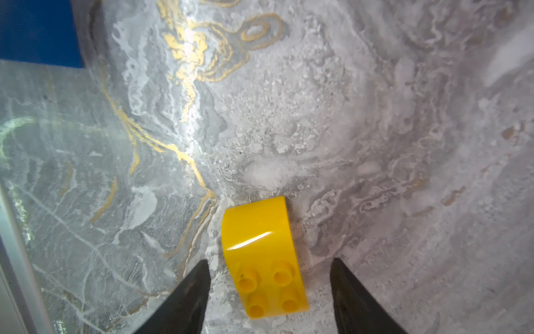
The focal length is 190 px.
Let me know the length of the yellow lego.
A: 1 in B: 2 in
B
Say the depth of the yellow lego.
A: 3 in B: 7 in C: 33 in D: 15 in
A
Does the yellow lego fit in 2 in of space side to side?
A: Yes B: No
A
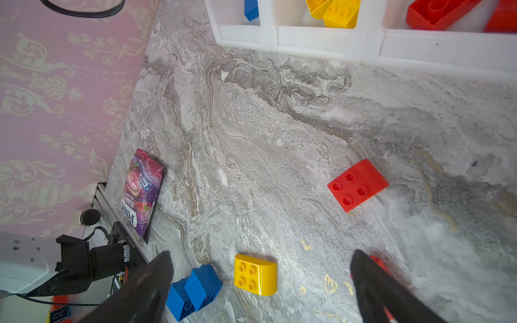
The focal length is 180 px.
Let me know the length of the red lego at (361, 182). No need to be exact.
2 in
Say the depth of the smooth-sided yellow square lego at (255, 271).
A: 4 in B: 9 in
B
